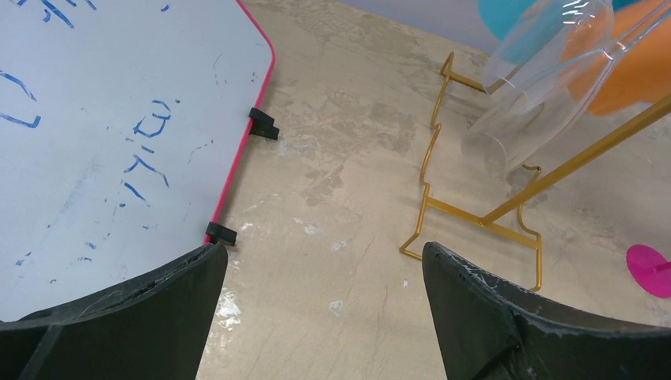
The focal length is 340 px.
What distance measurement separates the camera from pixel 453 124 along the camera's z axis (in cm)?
52.4

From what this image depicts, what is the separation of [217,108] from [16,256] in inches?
8.48

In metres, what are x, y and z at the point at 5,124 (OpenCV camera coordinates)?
(-0.212, -0.043, 0.213)

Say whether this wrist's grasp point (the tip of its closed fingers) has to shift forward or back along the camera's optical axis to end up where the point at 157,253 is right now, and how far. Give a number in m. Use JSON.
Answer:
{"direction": "forward", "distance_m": 0.144}

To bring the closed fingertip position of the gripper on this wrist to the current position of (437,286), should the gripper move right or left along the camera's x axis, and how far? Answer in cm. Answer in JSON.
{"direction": "right", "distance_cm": 4.4}

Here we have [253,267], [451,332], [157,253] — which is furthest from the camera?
[253,267]

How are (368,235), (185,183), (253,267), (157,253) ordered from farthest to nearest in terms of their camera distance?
(368,235) > (253,267) > (185,183) > (157,253)

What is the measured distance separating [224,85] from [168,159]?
0.382ft

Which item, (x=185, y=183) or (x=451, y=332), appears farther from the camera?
(x=185, y=183)

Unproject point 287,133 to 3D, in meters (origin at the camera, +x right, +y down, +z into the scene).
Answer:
(-0.070, -0.080, 0.452)

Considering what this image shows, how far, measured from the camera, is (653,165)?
22.73 inches

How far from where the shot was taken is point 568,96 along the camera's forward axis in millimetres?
240

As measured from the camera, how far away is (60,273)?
0.756ft

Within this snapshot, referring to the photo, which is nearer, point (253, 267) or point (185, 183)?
point (185, 183)

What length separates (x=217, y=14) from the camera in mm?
378

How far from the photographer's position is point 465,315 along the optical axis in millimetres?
99

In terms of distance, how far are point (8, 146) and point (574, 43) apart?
38.8 cm

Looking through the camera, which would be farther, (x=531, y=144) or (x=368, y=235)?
(x=368, y=235)

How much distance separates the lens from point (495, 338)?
0.263 ft

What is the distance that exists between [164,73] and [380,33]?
1.314 ft

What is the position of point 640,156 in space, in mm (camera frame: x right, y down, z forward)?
(519, -64, 581)

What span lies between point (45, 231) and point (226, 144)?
183 mm

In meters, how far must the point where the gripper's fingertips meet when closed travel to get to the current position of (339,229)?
0.26

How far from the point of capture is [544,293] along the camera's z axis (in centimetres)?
41.8

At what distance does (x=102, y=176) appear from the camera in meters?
0.26

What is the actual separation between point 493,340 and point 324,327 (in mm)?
290

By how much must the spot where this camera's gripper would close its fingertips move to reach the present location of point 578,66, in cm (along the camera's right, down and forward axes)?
(16.5, -10.9, 7.4)
